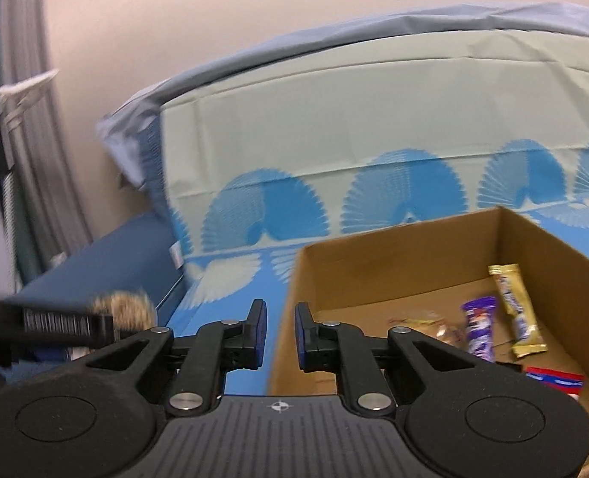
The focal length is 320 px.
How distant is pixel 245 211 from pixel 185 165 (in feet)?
0.562

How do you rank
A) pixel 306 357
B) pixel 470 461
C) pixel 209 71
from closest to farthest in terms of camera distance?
pixel 470 461 < pixel 306 357 < pixel 209 71

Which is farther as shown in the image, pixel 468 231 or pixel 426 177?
pixel 426 177

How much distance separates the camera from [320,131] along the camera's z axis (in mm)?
623

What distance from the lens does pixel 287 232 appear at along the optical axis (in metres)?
0.664

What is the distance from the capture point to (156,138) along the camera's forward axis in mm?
664

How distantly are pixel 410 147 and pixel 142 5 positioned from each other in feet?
2.874

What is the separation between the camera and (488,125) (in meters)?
0.566

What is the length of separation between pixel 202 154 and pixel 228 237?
193 millimetres

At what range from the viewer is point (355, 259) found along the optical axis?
39.6 cm

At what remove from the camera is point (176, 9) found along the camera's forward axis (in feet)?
2.287

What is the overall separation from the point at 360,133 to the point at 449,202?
0.236 metres

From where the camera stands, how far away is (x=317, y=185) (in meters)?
0.640

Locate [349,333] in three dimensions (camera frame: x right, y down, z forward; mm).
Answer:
(17, 29, 95)

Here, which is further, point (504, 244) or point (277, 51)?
point (277, 51)

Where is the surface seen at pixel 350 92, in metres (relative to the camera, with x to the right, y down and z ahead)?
(0.119, -0.301, 0.602)

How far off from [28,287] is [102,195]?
2.179 feet

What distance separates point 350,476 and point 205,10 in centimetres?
97.3

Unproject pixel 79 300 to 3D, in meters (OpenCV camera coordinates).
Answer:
(-0.305, 0.089, 0.374)

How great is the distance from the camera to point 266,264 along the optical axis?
0.660 metres

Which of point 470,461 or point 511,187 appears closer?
point 470,461

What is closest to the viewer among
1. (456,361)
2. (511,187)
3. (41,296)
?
(456,361)

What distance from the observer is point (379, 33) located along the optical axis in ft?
1.920
